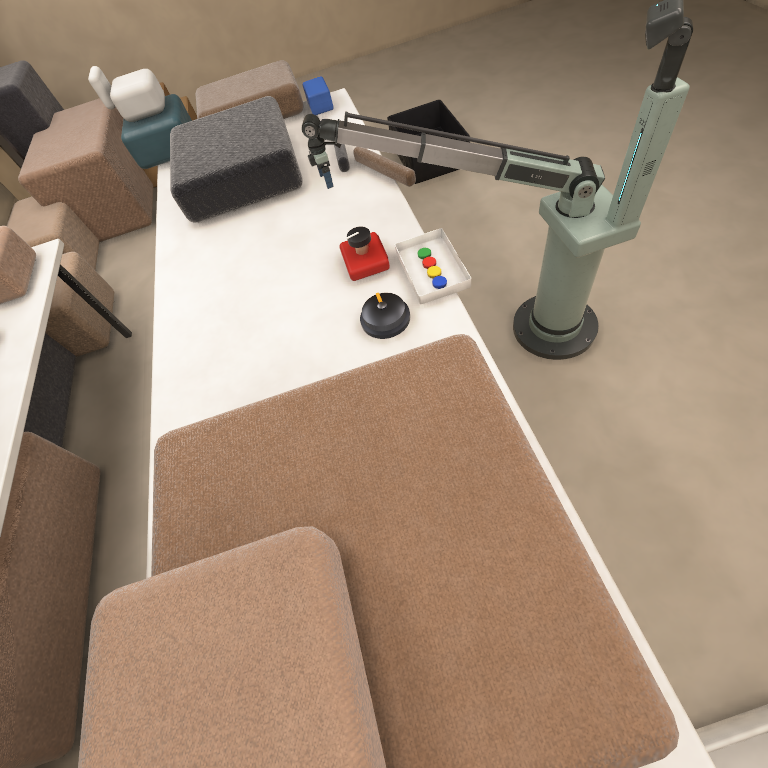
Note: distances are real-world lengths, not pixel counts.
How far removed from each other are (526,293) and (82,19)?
507.9 centimetres

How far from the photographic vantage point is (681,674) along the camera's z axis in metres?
1.676

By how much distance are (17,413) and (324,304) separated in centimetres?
148.3

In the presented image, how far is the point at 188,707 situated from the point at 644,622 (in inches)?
72.58

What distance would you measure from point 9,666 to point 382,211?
2.484m

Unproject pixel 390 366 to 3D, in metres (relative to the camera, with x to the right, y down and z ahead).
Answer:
(0.017, -0.046, 1.133)

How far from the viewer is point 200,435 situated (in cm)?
111.9

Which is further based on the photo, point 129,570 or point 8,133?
point 8,133

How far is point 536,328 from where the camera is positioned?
8.272 feet

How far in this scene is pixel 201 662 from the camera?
0.684m

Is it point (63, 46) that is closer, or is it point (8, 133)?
point (8, 133)

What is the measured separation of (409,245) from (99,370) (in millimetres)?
2506

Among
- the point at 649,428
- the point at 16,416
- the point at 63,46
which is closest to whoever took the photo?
the point at 16,416

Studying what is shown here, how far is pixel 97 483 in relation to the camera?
2.531 metres

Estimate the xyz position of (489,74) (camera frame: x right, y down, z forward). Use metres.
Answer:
(1.069, -3.136, 4.369)

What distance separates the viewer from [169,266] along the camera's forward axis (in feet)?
7.031

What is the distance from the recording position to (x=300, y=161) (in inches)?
96.52

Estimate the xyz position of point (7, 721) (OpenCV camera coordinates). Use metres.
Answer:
(-1.433, 1.284, 1.641)

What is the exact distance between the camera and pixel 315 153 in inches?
67.73

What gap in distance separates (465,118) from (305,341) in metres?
3.414

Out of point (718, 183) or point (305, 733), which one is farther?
point (718, 183)

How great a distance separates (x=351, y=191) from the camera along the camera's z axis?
2217mm

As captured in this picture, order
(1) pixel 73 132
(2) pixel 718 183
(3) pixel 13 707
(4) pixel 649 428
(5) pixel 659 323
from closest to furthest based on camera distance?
(3) pixel 13 707 → (4) pixel 649 428 → (5) pixel 659 323 → (2) pixel 718 183 → (1) pixel 73 132
